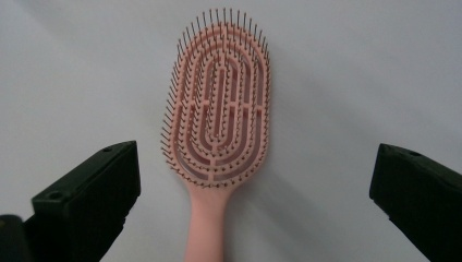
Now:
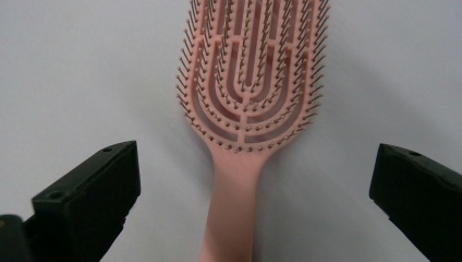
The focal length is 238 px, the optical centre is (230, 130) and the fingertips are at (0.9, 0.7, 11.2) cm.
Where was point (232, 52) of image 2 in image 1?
[203, 113]
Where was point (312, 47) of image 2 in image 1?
[264, 105]
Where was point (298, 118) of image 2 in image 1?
[255, 159]
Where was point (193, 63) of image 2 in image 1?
[175, 122]
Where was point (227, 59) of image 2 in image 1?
[199, 118]
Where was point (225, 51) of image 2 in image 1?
[197, 112]
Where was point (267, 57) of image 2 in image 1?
[229, 114]
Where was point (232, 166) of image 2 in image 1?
[204, 199]
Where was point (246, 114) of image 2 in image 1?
[215, 158]
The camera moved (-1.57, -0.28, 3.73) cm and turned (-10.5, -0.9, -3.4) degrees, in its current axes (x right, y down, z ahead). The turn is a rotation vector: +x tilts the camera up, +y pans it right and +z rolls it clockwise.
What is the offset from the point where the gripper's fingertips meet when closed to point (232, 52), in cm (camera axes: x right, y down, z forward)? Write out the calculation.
Match in image 1: (203, 113)
Lens distortion: small
With the camera's turn undone = (203, 113) rotated by (10.5, 0.9, 3.4) degrees = (208, 67)
Disparity in x = 208 - 232 = -24 px
Pixels from centre = 208 - 230 = -22 px
Depth = (focal length * move right - pixels from centre * move ahead) / disparity = (238 * (-1.57) - (-22) * 3.73) / (-24) = (-373.66 - (-82.06)) / (-24) = -291.6 / (-24) = 12.2 cm
Right of the camera = (x - centre x) * depth / focal length = (232 - 230) * 12.2 / 238 = 0.1 cm
Down from the camera = (y - centre y) * depth / focal length = (52 - 130) * 12.2 / 238 = -4.0 cm
From the fingertips = (right, down, depth) - fingertips = (0.1, -4.0, 12.2) - (0.9, 0.7, 11.2) = (-0.8, -4.7, 1.0) cm
Is that point where the fingertips would close? no
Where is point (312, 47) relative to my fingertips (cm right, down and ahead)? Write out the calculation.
Match in image 1: (264, 105)
Lens distortion: small
With the camera's turn undone = (264, 105) rotated by (10.5, 0.9, 3.4) degrees = (272, 62)
Disparity in x = 272 - 312 = -40 px
Pixels from centre = 272 - 230 = 42 px
Depth = (focal length * move right - pixels from centre * move ahead) / disparity = (238 * (-1.57) - 42 * 3.73) / (-40) = (-373.66 - 156.66) / (-40) = -530.32 / (-40) = 13.3 cm
Right of the camera = (x - centre x) * depth / focal length = (312 - 230) * 13.3 / 238 = 4.6 cm
Down from the camera = (y - centre y) * depth / focal length = (47 - 130) * 13.3 / 238 = -4.6 cm
From the fingertips = (right, down, depth) - fingertips = (4.6, -4.6, 13.3) - (0.9, 0.7, 11.2) = (3.7, -5.3, 2.1) cm
Is that point where the fingertips would close? no
